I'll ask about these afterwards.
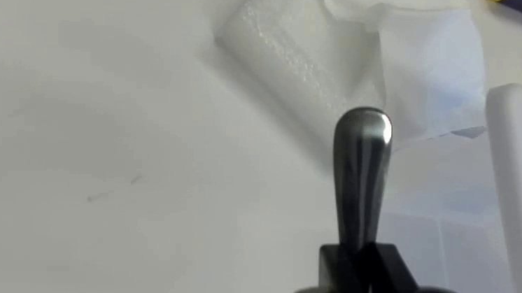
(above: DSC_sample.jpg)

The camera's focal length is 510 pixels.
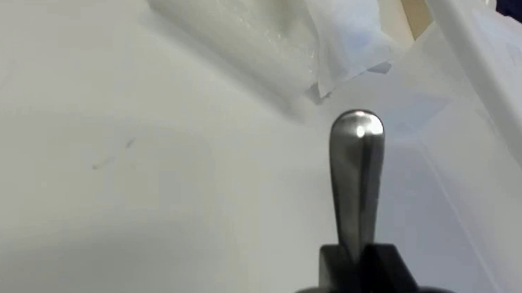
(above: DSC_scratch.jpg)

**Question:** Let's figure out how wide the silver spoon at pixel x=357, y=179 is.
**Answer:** 16 mm

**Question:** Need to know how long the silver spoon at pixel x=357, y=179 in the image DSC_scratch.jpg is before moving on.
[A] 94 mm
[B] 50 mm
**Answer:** B

